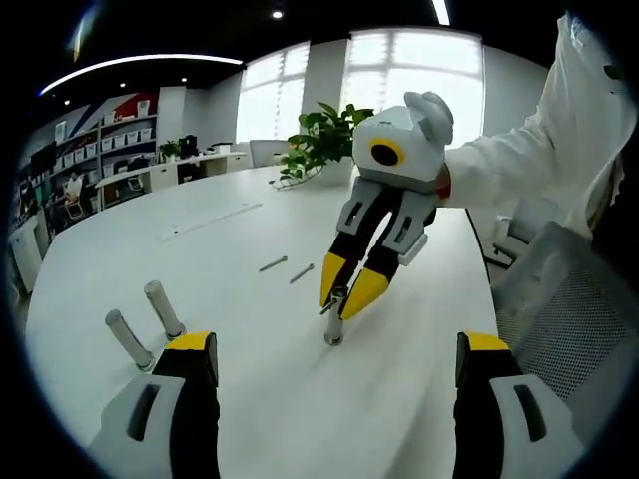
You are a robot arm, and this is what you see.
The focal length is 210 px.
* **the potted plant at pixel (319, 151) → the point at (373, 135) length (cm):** 70.6
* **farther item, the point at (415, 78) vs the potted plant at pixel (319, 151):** point at (415, 78)
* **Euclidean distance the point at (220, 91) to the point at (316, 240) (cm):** 537.9
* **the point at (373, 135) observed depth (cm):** 13.8
